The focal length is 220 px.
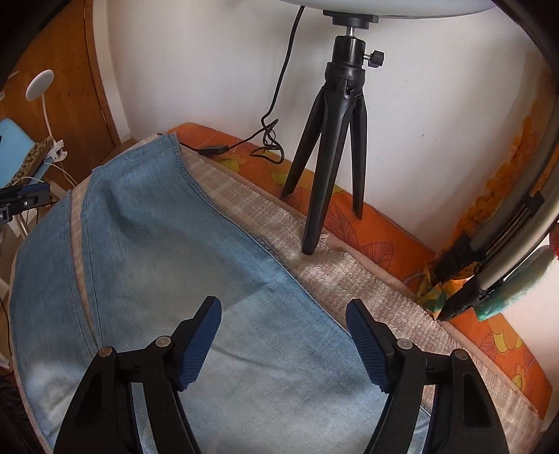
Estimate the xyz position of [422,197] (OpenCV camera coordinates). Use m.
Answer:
(0.164, -0.052, 0.209)

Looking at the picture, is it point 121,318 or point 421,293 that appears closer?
point 121,318

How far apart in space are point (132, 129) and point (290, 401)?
167.2cm

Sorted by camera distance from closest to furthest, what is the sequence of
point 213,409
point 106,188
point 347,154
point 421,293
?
point 213,409 < point 421,293 < point 347,154 < point 106,188

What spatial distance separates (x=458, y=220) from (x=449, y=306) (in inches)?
3.93

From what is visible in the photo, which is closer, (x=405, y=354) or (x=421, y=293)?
(x=405, y=354)

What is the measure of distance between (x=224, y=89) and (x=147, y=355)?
1.388ft

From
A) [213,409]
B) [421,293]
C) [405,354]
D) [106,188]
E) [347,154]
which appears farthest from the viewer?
[106,188]

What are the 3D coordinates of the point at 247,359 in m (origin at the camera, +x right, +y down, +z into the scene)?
(-0.028, 0.100, 0.162)

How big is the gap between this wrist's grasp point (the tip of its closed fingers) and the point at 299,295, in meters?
0.07

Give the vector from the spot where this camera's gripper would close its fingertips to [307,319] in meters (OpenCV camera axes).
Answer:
(0.022, 0.034, 0.055)

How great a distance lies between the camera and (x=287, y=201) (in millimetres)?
274

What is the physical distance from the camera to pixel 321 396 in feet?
0.47

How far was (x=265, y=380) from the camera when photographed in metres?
0.15

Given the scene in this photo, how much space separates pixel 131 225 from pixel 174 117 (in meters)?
0.48

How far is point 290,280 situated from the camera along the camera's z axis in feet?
0.68

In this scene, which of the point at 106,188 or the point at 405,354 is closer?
the point at 405,354

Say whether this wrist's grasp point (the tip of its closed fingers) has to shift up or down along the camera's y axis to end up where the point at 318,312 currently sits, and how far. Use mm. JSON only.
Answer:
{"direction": "down", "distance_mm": 28}

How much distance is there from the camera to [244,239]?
0.765 ft

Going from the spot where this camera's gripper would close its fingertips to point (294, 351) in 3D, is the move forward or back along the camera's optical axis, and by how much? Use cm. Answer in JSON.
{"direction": "forward", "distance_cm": 3.8}

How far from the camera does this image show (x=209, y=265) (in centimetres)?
21.4

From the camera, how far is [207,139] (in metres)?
0.40

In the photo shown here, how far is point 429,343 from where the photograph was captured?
0.17 meters

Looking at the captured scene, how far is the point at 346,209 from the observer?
27.2cm

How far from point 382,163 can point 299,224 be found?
0.405 feet

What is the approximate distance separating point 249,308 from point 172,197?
0.648 feet

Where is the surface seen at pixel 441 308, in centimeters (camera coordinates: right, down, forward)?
(16.1, 6.7, 16.5)
